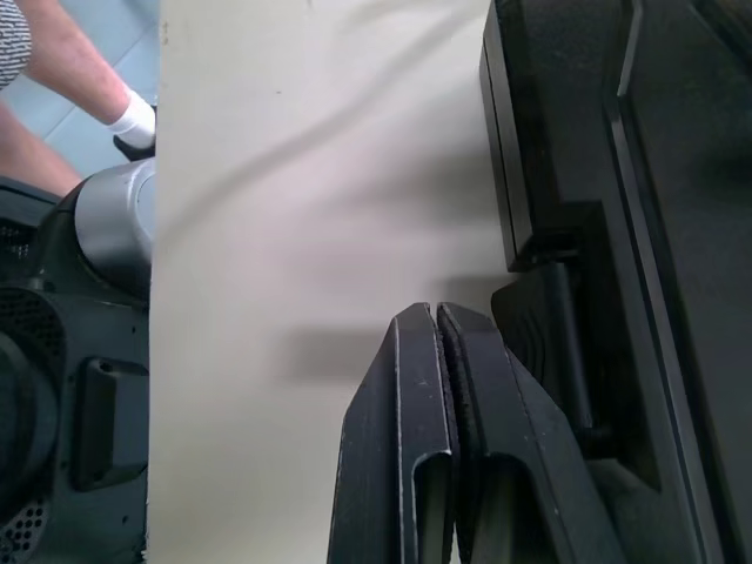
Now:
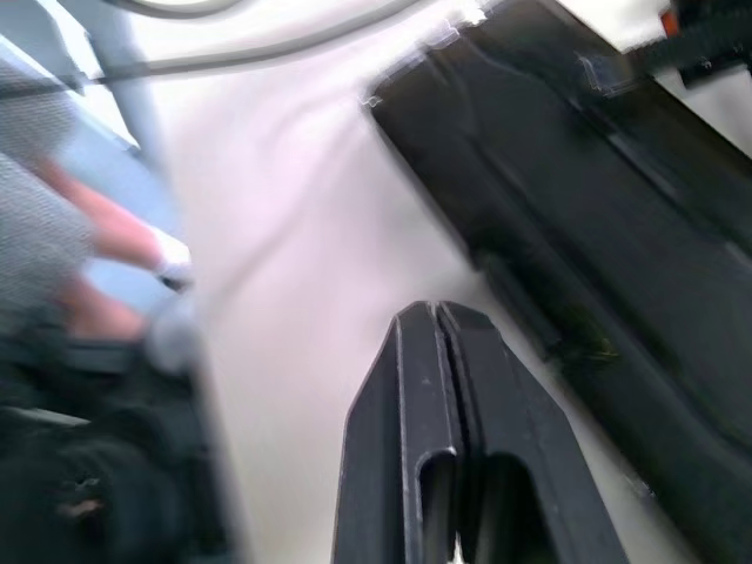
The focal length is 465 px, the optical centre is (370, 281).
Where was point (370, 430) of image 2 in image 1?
on the gripper
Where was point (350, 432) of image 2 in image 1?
on the gripper
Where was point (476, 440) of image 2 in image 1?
on the gripper
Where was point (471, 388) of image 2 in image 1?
on the gripper
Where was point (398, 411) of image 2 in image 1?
on the gripper
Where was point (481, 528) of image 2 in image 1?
on the gripper
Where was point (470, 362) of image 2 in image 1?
on the gripper
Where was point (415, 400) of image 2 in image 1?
on the gripper
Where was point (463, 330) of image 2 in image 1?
on the gripper
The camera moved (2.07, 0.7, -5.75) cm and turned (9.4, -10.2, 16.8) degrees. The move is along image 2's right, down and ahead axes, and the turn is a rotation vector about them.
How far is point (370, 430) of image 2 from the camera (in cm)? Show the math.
In image 1: it moves with the camera, so can't triangulate
Depth ≈ 6.2 cm
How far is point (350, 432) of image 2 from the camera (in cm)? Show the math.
In image 1: it moves with the camera, so can't triangulate
Depth ≈ 6.3 cm
